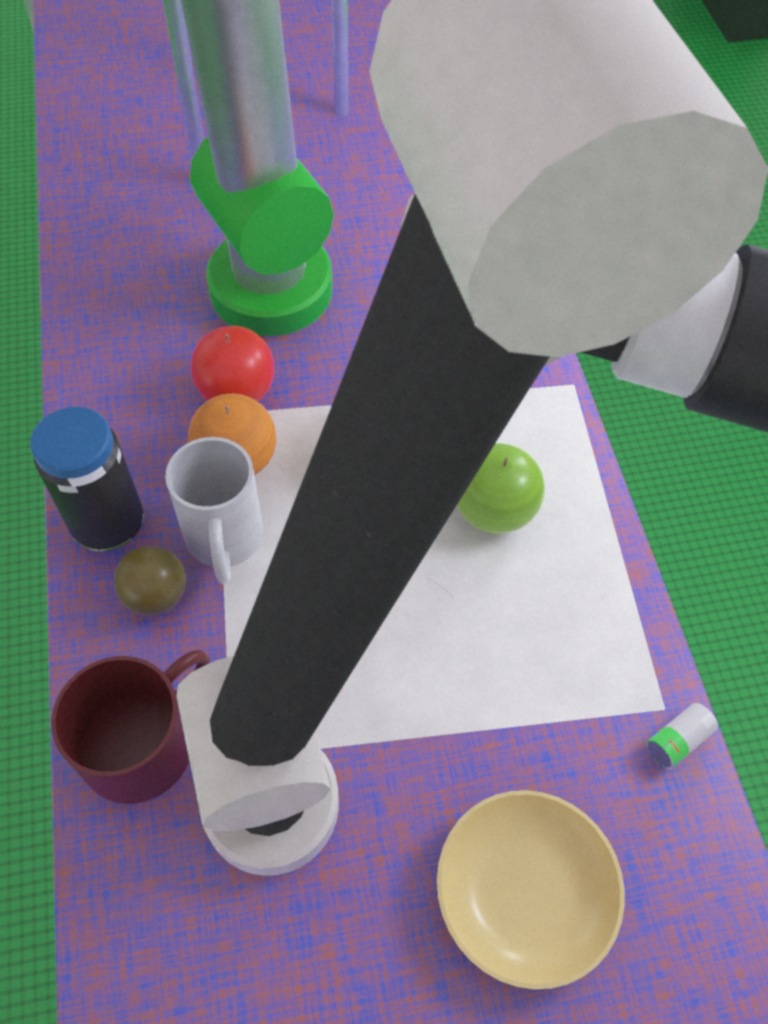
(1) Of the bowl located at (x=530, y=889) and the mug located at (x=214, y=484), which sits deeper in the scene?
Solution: mug
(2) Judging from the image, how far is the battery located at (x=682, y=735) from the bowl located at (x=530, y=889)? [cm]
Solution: 16.2
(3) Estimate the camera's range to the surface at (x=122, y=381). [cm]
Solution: 91.6
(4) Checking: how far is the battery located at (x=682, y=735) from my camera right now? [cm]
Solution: 72.5
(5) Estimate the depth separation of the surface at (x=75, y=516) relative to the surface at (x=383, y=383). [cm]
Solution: 46.8
